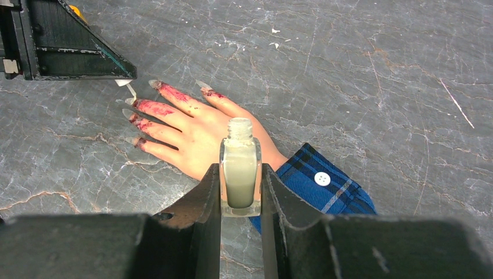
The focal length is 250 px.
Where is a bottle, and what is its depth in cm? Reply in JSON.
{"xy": [240, 153], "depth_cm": 12.1}
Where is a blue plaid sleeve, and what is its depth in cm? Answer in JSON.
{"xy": [339, 197], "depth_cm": 19.0}
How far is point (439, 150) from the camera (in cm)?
26.4
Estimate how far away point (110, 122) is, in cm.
27.3
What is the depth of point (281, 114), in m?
0.279
